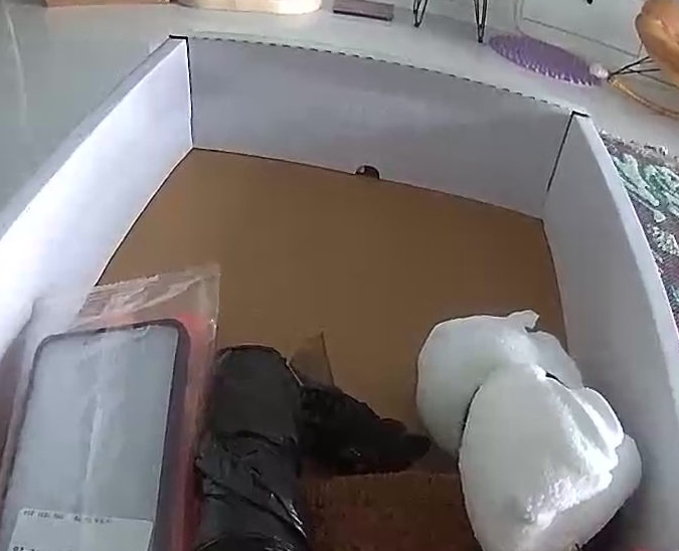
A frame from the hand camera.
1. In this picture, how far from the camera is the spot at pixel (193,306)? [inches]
10.6 in
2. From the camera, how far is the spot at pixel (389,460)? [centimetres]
27.2 cm
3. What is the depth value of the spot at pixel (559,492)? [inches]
7.3 in
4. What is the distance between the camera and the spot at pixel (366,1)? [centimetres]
270.6 cm
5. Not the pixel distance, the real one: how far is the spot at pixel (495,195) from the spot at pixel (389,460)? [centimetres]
27.7 cm
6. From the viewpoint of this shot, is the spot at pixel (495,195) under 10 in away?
no
